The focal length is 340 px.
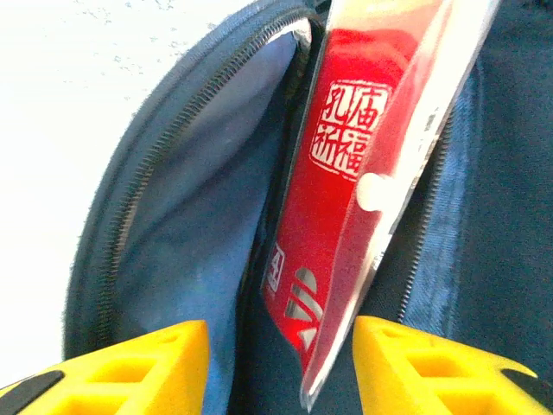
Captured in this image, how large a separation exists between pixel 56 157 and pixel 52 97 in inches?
5.39

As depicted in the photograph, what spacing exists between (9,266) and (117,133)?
397 mm

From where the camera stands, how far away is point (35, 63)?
471 millimetres

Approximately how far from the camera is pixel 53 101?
523mm

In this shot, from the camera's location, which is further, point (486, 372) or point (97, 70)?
point (97, 70)

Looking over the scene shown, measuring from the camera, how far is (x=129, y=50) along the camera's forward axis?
490mm

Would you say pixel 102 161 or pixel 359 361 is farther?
pixel 102 161

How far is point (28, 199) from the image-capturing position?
2.220ft

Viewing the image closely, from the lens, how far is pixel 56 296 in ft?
2.374

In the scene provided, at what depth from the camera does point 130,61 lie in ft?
1.658

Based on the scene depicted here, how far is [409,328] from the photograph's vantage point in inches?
3.22

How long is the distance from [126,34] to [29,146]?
0.278 m

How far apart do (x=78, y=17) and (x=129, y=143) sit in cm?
48.9

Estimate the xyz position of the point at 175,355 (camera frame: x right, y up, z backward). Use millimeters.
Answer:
(-22, -31, -71)

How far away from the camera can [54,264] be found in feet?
2.470

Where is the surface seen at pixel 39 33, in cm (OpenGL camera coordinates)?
(-31.6, 23.0, -44.3)

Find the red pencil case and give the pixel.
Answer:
(346, 172)
